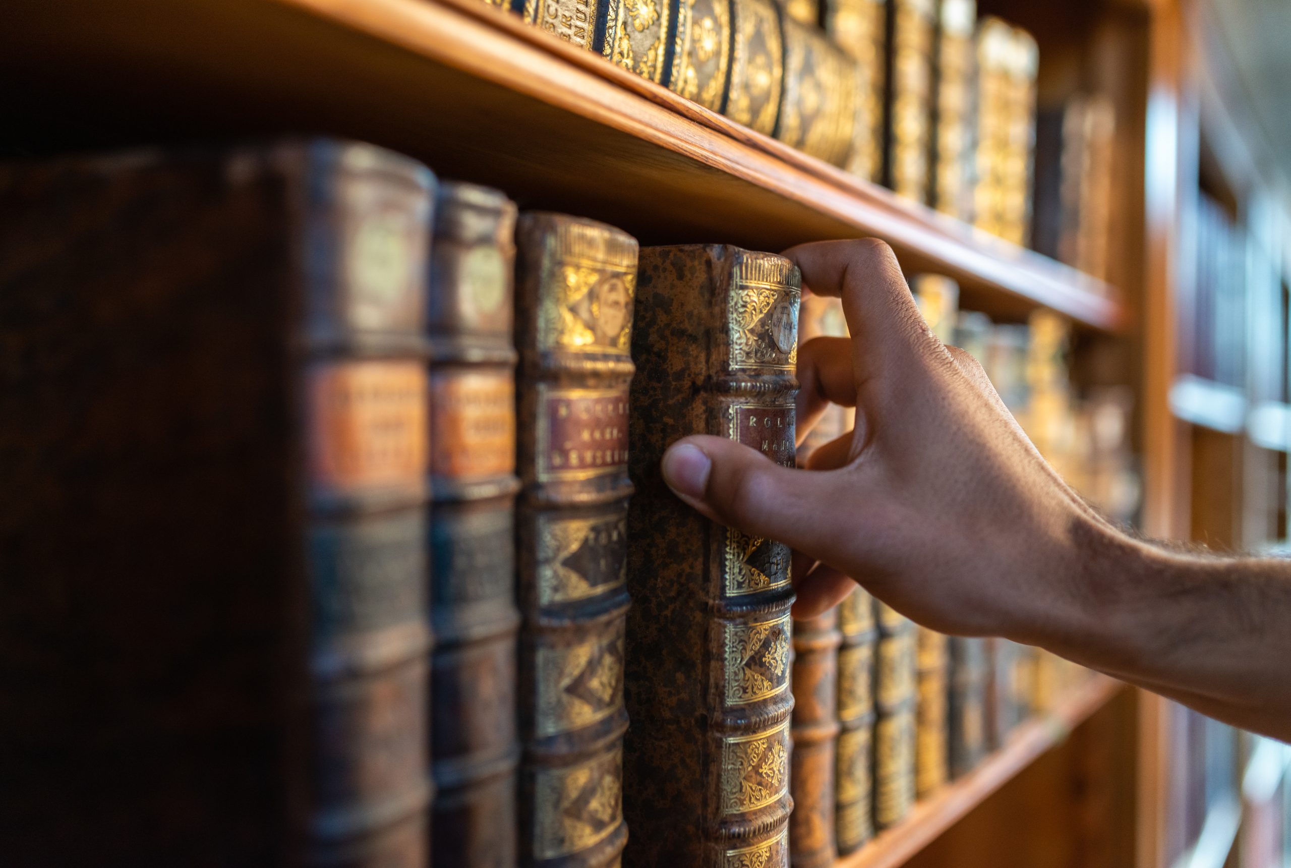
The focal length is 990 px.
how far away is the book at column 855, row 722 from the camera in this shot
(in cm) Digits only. 55.8
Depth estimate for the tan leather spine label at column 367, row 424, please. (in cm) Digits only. 29.3
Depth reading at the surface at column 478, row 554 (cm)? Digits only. 33.8
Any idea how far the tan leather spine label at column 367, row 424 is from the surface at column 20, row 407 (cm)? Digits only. 11.6
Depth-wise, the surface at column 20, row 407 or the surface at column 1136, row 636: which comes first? surface at column 20, row 407
